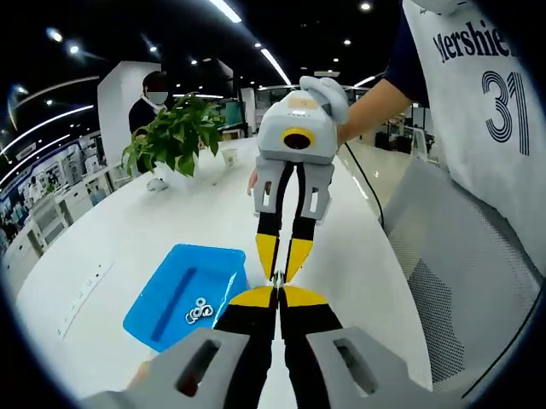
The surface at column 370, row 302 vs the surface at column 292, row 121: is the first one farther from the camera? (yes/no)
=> Yes.
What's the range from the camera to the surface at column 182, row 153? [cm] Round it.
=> 50 cm.
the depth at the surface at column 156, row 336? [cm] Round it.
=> 15 cm.
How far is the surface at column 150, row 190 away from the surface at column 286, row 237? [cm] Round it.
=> 65 cm.
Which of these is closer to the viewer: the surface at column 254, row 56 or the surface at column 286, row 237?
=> The surface at column 286, row 237.
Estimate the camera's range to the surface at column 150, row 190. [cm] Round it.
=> 64 cm.
